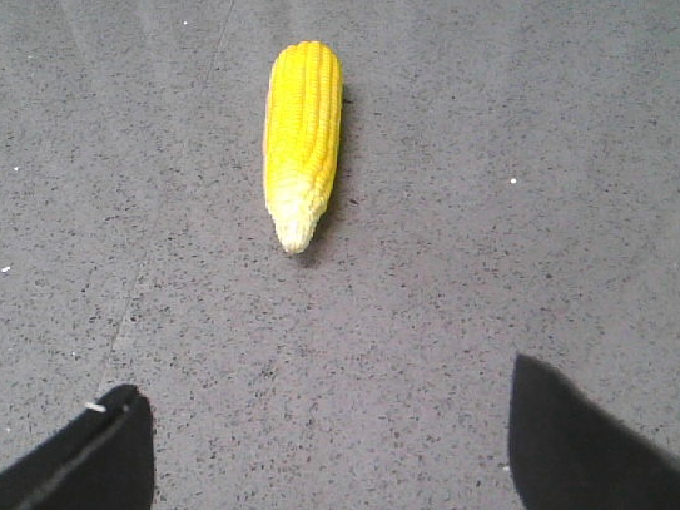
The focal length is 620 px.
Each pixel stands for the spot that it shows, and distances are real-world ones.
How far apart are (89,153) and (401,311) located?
24.8 cm

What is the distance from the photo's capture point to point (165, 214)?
388mm

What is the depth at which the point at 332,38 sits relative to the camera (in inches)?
20.72

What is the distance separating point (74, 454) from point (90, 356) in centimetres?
25.4

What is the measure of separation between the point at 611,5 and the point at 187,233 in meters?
0.43

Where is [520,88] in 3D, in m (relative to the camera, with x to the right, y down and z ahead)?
(0.137, -0.127, 0.476)

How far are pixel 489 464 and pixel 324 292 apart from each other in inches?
4.88

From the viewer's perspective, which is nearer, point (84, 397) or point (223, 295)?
point (84, 397)

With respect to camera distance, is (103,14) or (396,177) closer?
(396,177)

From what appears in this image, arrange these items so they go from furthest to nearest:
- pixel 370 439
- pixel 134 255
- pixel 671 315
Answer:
1. pixel 134 255
2. pixel 671 315
3. pixel 370 439

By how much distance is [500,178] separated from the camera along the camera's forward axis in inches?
16.14

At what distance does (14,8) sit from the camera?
0.56 meters

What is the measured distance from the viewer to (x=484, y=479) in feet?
0.92

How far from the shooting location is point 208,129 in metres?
0.45

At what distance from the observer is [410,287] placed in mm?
351

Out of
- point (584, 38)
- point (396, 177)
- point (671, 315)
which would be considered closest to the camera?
point (671, 315)

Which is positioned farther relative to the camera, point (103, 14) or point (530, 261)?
point (103, 14)

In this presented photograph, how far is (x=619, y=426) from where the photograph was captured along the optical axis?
0.303 ft

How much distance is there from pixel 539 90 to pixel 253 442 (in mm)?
339

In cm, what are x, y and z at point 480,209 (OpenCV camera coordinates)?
(8.8, -2.8, 39.1)

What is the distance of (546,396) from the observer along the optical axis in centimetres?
10.2

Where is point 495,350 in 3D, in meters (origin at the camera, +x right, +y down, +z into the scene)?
(0.080, 0.049, 0.323)

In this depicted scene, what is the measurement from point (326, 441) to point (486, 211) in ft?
0.59
